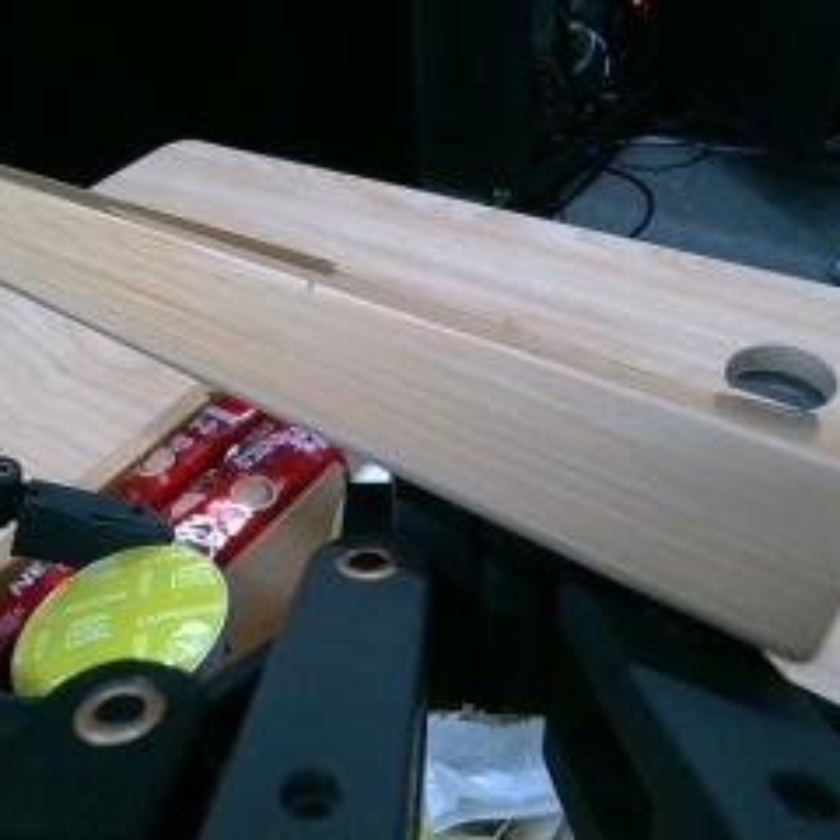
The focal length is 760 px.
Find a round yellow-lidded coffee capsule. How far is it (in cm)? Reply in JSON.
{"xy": [138, 607], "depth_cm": 18.8}
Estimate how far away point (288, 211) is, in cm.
55.2
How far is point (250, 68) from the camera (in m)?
1.174
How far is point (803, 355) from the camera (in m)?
0.379
